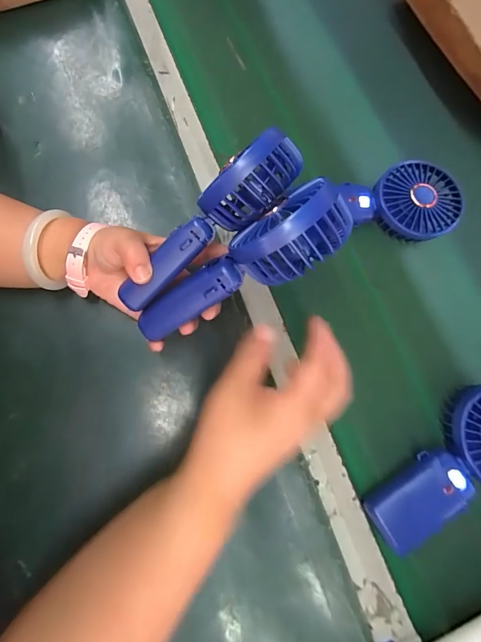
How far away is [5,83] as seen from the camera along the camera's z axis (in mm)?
355

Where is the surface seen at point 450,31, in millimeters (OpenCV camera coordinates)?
(264, -369, 421)

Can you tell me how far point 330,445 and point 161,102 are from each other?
407mm

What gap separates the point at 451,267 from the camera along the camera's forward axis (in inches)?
17.92

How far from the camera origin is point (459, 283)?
0.456m

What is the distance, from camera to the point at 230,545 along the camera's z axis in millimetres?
386

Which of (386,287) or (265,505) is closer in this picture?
(265,505)

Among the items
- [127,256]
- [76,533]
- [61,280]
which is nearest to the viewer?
[127,256]

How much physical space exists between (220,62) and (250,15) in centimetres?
8.2

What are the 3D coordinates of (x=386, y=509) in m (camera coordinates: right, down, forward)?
(0.119, 0.146, 0.404)

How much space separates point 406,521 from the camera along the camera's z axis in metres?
0.407

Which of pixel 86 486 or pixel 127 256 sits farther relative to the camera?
pixel 86 486

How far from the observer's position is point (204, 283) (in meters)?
0.282

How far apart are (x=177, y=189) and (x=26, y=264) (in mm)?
173

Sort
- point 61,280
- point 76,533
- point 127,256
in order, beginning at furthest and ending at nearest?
point 76,533 → point 61,280 → point 127,256

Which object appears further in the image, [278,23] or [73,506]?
[278,23]

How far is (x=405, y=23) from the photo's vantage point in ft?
1.539

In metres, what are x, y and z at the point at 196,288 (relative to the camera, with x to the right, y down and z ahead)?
(-0.037, -0.032, 0.284)

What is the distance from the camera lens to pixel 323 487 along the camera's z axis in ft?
1.334

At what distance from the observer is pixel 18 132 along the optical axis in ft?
1.182

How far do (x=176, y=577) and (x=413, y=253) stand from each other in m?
0.369

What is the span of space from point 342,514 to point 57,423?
0.274m

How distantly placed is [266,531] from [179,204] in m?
0.309
